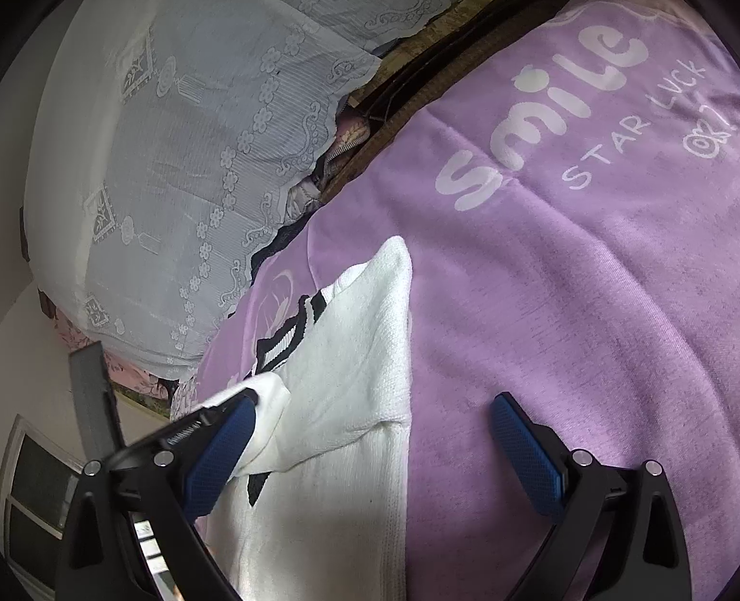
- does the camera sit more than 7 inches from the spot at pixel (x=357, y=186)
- Yep.
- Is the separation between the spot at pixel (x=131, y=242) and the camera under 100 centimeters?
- Yep.
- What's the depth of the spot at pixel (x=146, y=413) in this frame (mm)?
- That's 1422 millimeters.
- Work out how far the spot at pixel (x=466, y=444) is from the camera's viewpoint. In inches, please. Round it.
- About 4 inches.
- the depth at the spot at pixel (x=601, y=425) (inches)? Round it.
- That's 3 inches.
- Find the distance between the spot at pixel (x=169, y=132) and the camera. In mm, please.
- I'd say 475 millimeters.
